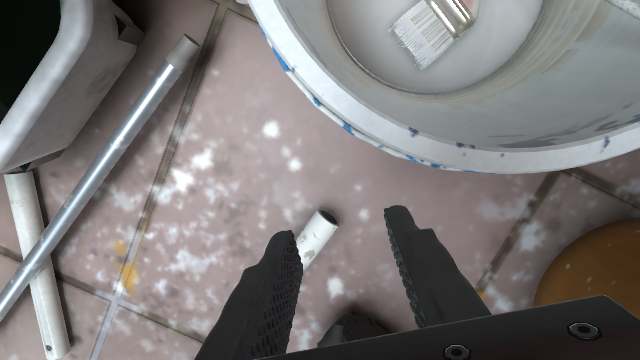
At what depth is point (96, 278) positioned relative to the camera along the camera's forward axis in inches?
18.53

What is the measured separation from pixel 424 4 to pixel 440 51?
0.157 ft

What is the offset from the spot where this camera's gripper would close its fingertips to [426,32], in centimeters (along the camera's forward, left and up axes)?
(17.3, -9.5, 17.8)

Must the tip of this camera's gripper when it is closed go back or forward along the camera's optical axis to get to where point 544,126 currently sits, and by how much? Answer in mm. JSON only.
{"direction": "forward", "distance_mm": 34}

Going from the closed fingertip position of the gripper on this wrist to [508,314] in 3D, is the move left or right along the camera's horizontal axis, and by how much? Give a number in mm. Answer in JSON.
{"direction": "right", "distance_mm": 24}

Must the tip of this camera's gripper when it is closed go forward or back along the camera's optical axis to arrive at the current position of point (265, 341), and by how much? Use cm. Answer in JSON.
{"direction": "back", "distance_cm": 7.4}

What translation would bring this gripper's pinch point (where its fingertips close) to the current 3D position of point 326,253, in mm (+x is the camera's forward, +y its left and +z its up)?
(260, 3, -60)

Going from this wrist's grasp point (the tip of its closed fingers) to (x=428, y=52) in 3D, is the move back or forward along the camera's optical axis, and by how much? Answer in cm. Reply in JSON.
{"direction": "forward", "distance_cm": 17.7}

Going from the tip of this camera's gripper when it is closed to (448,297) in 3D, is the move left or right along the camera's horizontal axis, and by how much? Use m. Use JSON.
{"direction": "right", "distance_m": 0.022}

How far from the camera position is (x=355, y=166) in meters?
0.42

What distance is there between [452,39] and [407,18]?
0.164 ft

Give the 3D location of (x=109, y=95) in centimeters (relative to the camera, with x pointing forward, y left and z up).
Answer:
(41.6, 24.5, 9.8)

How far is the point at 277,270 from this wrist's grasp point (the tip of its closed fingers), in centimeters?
5.1

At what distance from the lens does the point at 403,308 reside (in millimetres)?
453

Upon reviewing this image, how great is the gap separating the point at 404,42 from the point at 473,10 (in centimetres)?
7.4

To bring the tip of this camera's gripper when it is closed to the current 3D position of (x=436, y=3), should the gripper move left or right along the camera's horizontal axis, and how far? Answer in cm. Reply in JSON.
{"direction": "right", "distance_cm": 10.3}

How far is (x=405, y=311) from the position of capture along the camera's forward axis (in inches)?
17.87

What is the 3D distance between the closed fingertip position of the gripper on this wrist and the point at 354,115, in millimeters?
65

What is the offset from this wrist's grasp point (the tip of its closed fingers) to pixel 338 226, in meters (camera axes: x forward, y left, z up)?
(0.228, -0.010, -0.023)

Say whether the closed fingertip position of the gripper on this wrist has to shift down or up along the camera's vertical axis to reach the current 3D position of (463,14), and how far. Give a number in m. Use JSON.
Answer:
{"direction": "up", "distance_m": 0.195}
